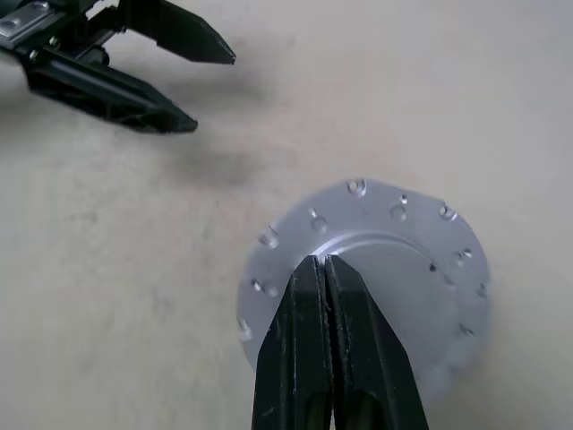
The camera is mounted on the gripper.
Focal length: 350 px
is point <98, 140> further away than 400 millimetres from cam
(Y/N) N
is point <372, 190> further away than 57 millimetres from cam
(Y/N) Y
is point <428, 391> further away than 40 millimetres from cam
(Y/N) Y
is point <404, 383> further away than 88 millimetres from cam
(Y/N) N
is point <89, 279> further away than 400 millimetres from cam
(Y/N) N
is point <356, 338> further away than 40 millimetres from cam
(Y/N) Y
